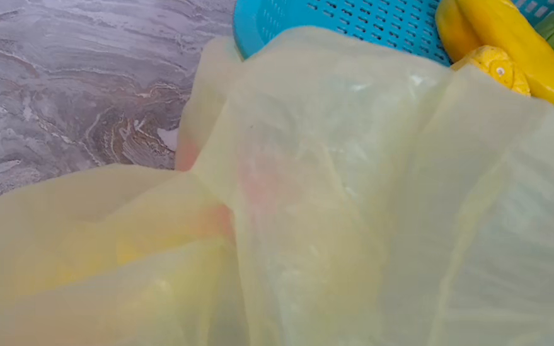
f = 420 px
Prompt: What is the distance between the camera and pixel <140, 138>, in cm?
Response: It's roughly 31.0cm from the lens.

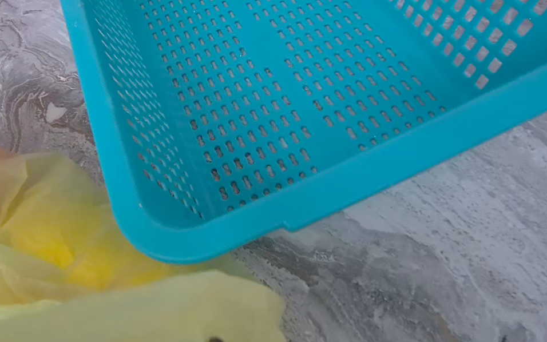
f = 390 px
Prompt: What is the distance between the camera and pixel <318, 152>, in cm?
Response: It's roughly 28.1cm from the lens.

